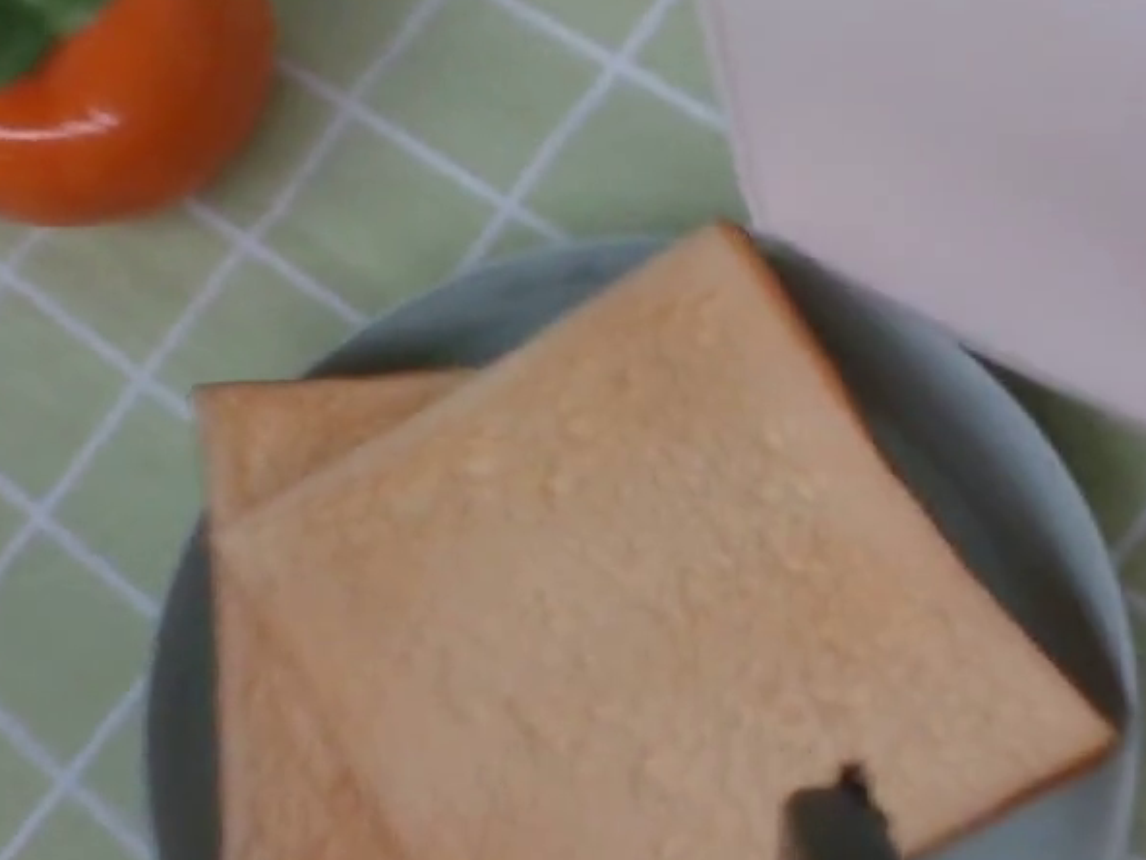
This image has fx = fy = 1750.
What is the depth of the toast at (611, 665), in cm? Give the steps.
True size ≈ 11.0 cm
Opposite edges: (376, 804), (906, 491)
Size in the image = √((906 − 376)² + (804 − 491)²) = 616 px
Distance = focal length × true size ÷ size in the image = 1750 × 11.0 ÷ 616 = 31.2 cm
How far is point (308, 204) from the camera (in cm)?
40.8
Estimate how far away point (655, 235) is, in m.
0.377
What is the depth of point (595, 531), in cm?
31.9
